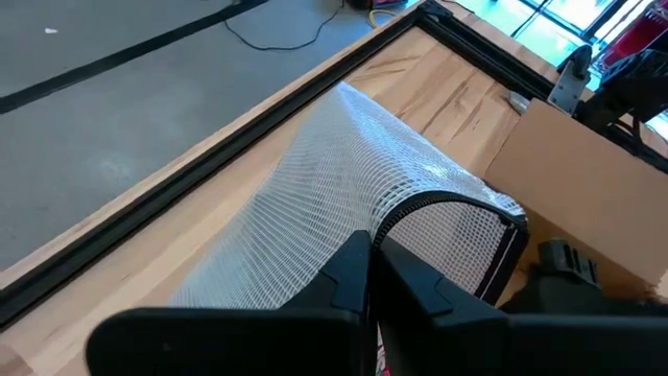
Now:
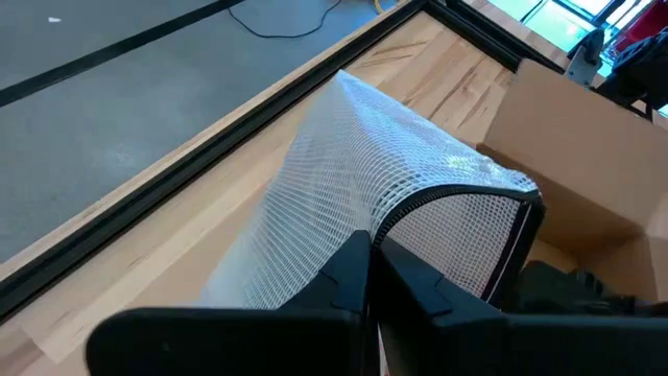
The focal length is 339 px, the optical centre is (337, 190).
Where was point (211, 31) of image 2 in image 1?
[208, 43]
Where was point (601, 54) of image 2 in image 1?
[590, 68]
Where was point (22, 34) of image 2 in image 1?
[19, 45]
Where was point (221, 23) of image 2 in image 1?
[218, 35]
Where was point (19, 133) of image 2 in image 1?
[13, 143]
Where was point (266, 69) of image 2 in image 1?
[262, 80]
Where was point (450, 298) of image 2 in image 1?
on the gripper
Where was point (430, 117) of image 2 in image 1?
[422, 132]
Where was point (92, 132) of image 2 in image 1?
[87, 142]
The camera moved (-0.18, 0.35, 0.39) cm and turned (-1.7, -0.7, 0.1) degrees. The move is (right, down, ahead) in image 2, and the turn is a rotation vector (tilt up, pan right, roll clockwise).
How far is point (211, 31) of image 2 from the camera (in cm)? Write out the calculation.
Match in image 1: (208, 43)
Lens distortion: small
Corrected for the turn = (208, 43) rotated by (1.7, 0.7, -0.1) degrees = (211, 32)
Shift in y = 32 - 31 = 1 px, too small to triangulate
Depth: about 160.0 cm
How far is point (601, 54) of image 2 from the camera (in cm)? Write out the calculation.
Match in image 1: (590, 68)
Lens distortion: small
Corrected for the turn = (590, 68) rotated by (1.7, 0.7, -0.1) degrees = (599, 55)
Shift in x = 599 - 601 = -2 px, too small to triangulate
Depth: about 64.4 cm
